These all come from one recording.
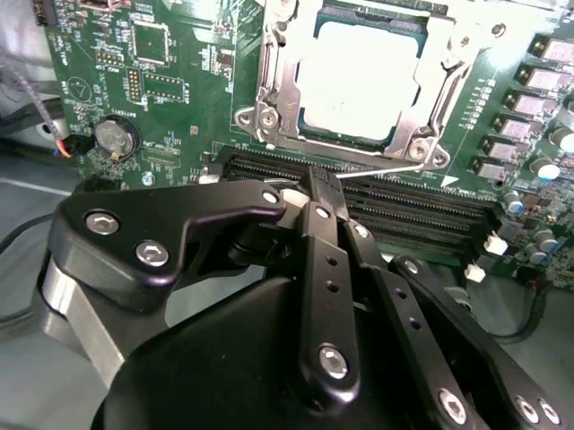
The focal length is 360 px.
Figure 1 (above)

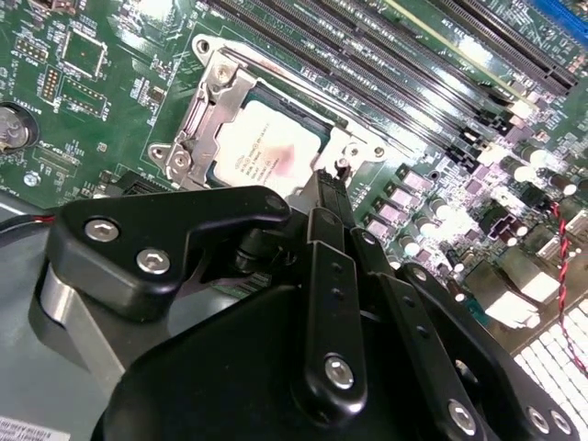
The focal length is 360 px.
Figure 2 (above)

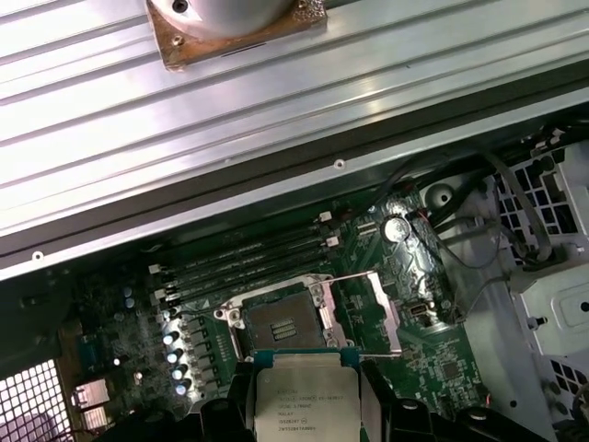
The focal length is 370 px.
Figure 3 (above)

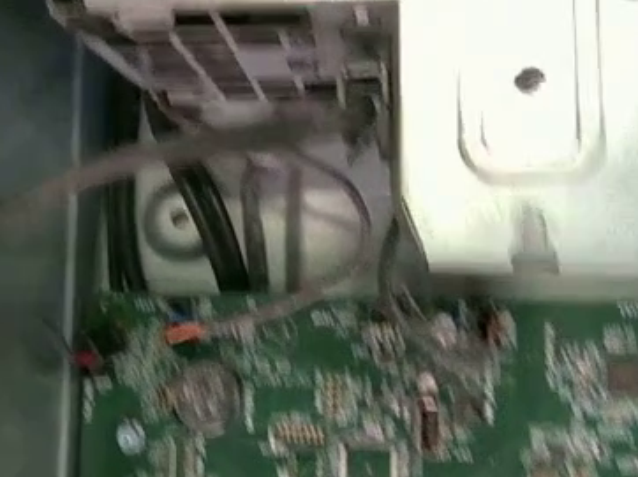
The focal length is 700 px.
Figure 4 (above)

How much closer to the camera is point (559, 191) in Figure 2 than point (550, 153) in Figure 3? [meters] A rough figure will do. 0.05 m
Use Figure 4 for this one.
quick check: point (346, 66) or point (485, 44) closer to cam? Point (485, 44)
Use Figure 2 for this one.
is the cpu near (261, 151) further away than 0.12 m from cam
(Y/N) Y
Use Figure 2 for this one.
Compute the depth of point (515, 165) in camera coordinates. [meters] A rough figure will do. 0.18 m
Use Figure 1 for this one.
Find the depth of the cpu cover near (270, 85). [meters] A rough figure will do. 0.15 m
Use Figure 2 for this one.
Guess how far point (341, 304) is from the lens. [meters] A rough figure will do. 0.08 m
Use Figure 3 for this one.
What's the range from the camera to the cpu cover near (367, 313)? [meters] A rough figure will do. 0.30 m
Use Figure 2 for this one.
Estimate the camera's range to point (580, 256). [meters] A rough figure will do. 0.18 m
